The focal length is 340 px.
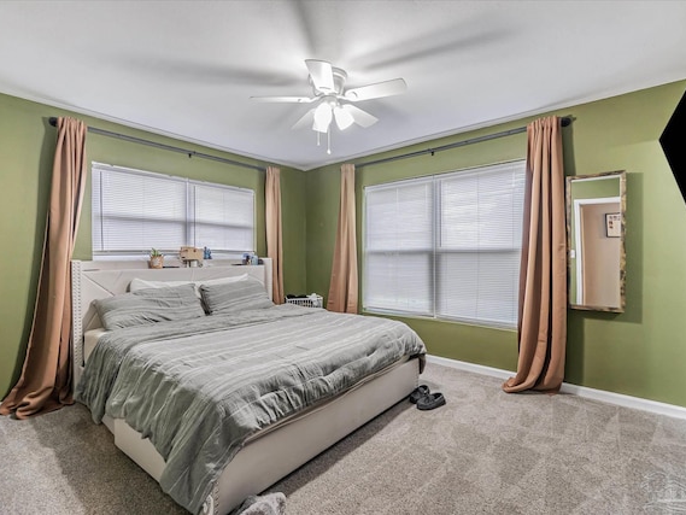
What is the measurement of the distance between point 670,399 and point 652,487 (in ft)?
4.13

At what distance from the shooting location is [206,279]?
3761mm

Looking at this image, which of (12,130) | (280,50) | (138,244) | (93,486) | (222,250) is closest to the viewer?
(93,486)

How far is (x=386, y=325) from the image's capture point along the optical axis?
301cm

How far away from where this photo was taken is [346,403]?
231cm

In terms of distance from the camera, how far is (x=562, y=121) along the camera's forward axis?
3208mm

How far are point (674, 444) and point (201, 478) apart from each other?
2.96m

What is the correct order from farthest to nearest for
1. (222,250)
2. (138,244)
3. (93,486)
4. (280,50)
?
(222,250) → (138,244) → (280,50) → (93,486)

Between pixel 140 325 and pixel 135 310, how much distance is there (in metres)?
0.15

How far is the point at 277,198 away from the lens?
4.70 metres

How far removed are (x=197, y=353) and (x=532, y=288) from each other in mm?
2939

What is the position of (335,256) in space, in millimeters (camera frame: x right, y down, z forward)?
(-114, -17, 4755)

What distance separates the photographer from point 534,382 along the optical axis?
3193 mm

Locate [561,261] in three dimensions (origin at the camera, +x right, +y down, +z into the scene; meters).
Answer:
(1.95, 0.03, 3.16)

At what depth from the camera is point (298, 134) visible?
3804 millimetres

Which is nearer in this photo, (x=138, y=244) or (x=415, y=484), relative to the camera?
(x=415, y=484)

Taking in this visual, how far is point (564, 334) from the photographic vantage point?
314 centimetres

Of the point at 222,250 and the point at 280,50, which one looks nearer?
the point at 280,50

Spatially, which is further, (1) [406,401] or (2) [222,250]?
(2) [222,250]

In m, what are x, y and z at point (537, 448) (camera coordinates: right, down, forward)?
(1.26, 1.25, 2.29)

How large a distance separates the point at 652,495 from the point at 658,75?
2.86 meters

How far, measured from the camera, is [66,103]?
9.42ft

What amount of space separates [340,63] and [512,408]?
9.89ft
